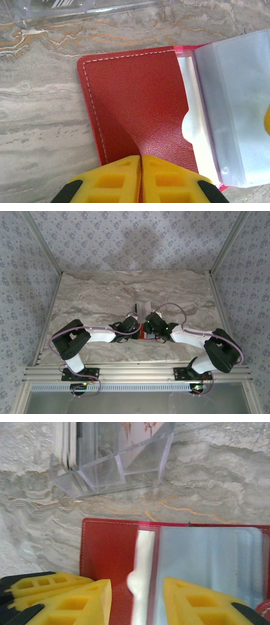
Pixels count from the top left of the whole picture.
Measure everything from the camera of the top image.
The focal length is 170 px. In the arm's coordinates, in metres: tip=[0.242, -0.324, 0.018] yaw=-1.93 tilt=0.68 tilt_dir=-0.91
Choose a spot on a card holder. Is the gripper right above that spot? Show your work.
Card holder: pixel (135, 101)
Where the gripper would land: (136, 162)
Error right in the picture ≈ -0.003 m
Error up in the picture ≈ 0.035 m
Picture right, in the arm's axes = (cos(yaw), sin(yaw)) = (cos(-1.93), sin(-1.93)) = (-0.352, -0.936)
Picture up, in the arm's axes = (-sin(yaw), cos(yaw)) = (0.936, -0.352)
Move = error right × picture right + error up × picture up = -0.003 × (-0.352, -0.936) + 0.035 × (0.936, -0.352) = (0.034, -0.010) m
Target = tip + move = (0.242, -0.324) + (0.034, -0.010) = (0.276, -0.334) m
Length of the move = √(0.034² + (-0.010)²) = 0.035 m
Lined up (within 0.02 m)? 0.035 ≥ 0.02, so no
